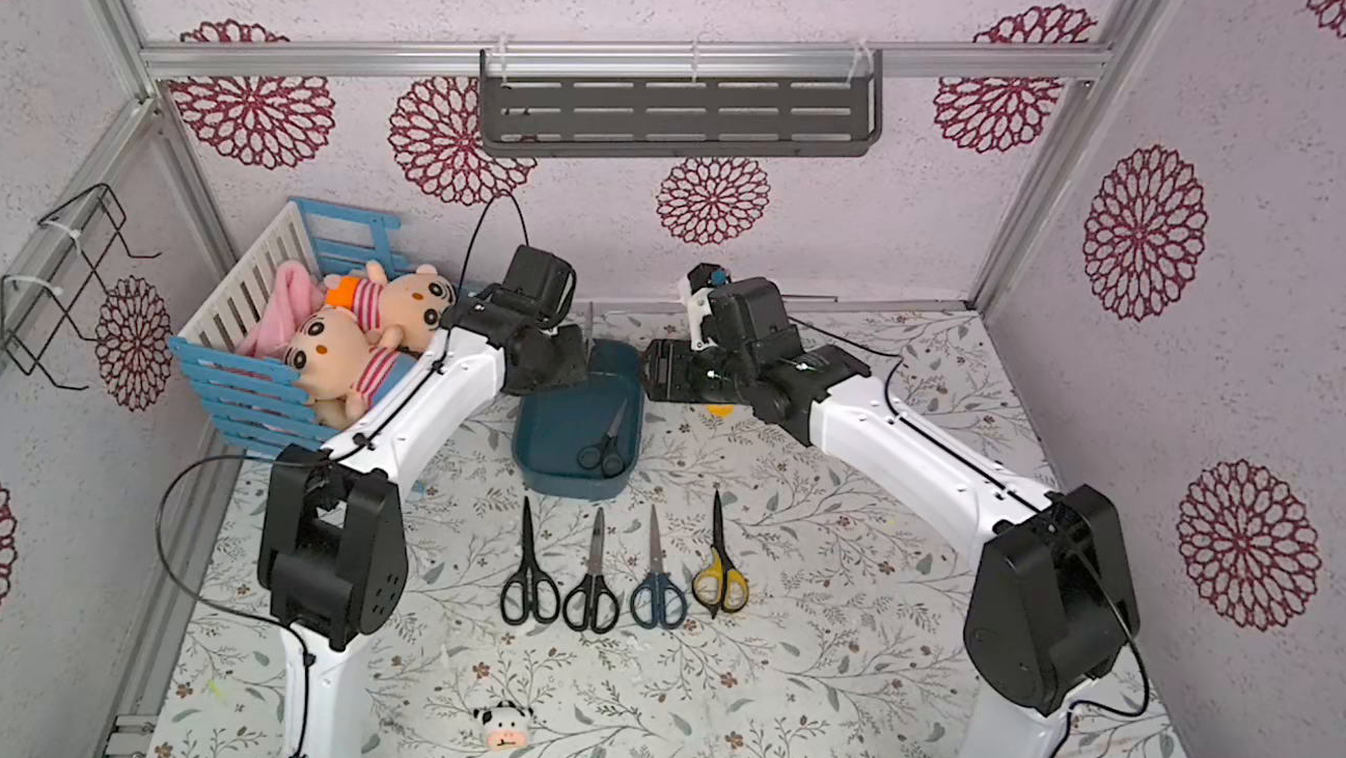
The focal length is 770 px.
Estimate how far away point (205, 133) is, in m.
1.040
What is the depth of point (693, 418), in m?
1.108
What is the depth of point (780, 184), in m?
1.150
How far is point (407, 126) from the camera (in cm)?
105.1
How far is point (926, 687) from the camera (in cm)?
86.5
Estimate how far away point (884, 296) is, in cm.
128.2
